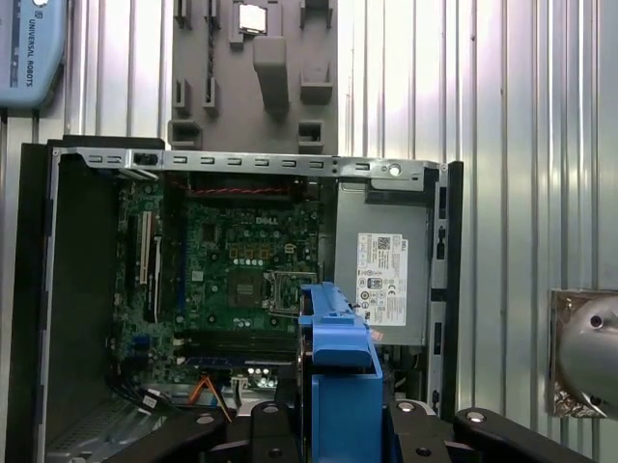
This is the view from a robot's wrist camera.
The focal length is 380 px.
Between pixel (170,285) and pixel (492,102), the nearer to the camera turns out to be pixel (170,285).
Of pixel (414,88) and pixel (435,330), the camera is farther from pixel (414,88).
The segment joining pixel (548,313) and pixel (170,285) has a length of 467 millimeters.
